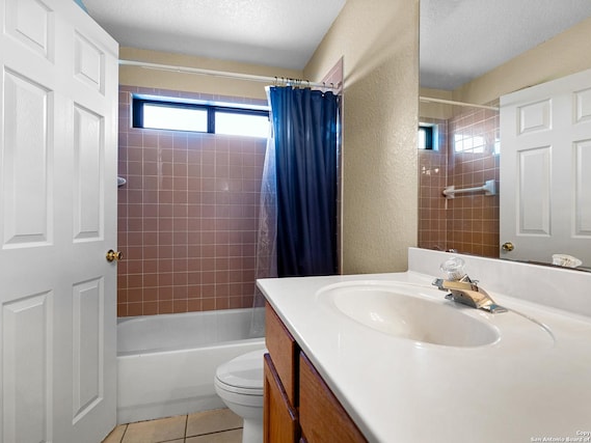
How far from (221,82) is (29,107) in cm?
158

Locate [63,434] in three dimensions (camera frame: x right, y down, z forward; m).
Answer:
(-0.93, 0.85, 1.13)

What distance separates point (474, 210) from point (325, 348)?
0.79 metres

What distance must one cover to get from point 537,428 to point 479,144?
2.91 feet

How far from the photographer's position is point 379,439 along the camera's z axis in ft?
0.95

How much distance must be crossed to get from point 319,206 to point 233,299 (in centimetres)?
113

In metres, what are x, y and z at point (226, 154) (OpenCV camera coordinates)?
(-0.57, -0.56, 2.40)

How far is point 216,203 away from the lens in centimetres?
238

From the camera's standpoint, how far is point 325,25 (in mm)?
1926

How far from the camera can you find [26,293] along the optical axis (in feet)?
3.22

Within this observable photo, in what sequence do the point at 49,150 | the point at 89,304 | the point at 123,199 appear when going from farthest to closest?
the point at 123,199 → the point at 89,304 → the point at 49,150

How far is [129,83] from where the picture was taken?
218 centimetres

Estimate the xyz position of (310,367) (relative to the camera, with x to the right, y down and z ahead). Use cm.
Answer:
(3, 28, 55)

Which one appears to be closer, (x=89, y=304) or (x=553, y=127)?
(x=553, y=127)

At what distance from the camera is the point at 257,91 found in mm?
2435

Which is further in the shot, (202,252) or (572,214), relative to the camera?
(202,252)

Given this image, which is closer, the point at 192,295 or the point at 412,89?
the point at 412,89

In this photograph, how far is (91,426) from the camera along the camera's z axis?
50.5 inches

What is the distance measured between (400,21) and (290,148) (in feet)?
2.81

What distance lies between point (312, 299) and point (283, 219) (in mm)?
1086

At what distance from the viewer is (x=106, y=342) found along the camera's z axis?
1.37 meters

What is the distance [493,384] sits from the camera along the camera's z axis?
1.27 ft

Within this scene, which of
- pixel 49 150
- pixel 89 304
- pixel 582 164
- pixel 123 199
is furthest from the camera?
pixel 123 199
